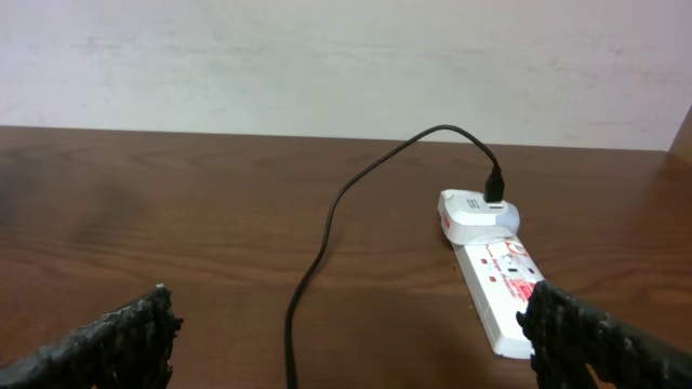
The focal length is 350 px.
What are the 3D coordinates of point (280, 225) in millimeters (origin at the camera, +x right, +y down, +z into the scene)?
(-70, 37, 396)

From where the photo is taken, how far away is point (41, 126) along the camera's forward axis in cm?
61.2

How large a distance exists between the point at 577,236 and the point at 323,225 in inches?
11.16

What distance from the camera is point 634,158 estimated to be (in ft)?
1.822

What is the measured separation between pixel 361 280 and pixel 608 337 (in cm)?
26.7

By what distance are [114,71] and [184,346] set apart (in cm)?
48.9

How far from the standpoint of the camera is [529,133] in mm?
605

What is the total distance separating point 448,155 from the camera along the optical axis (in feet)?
1.824

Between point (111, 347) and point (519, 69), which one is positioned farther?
point (519, 69)

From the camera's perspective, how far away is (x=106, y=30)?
522mm

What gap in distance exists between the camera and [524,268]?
30.5 centimetres

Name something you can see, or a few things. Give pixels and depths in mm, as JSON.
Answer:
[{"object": "rounded white plastic adapter", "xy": [475, 211], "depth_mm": 330}, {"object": "narrow white plastic power strip", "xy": [503, 286], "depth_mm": 288}]

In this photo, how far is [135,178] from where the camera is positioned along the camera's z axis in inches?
18.79

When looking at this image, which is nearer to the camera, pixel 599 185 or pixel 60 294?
pixel 60 294

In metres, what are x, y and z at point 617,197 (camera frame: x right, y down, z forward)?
(0.359, 0.006, 0.454)

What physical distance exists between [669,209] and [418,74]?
0.375m

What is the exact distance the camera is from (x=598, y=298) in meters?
0.312

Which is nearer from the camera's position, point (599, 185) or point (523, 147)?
point (599, 185)
